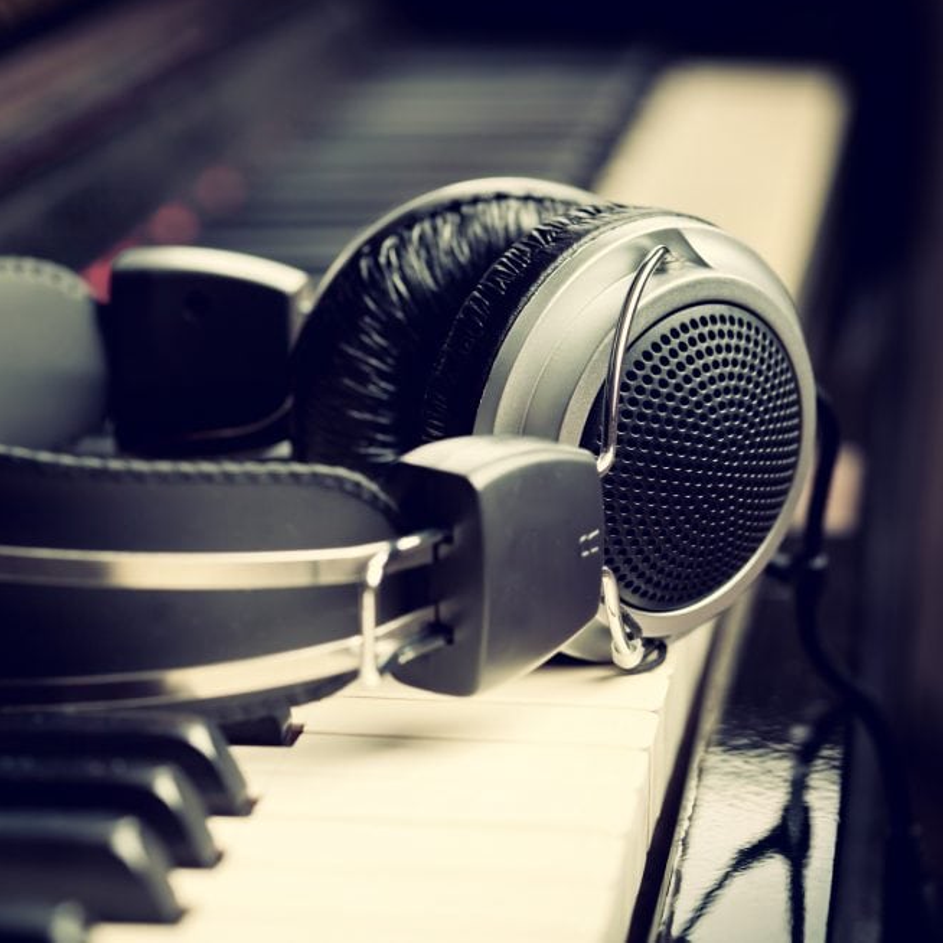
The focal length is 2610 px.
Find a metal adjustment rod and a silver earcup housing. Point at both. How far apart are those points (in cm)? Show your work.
Metal adjustment rod: at (610, 603), depth ≈ 40.7 cm
Silver earcup housing: at (671, 408), depth ≈ 41.4 cm
Difference across the image ≈ 3.2 cm
Depth difference = 41.4 − 40.7 = 0.7 cm
Distance = √(difference across the image² + depth difference²) = √(3.2² + 0.7²) = 3.3 cm
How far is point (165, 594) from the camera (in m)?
0.38
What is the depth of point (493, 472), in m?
0.38
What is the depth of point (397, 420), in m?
0.43
